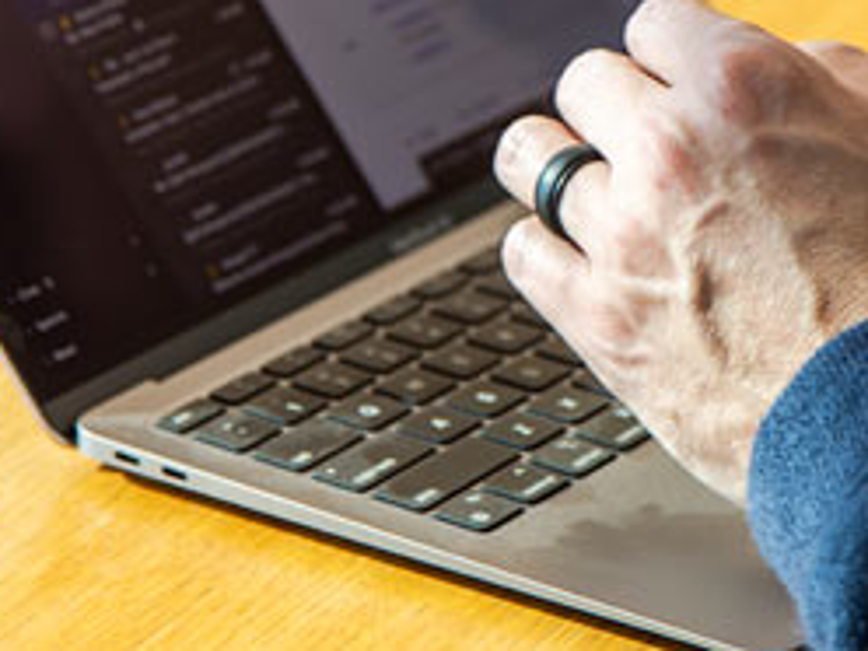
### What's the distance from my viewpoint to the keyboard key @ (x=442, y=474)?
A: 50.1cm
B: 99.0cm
B

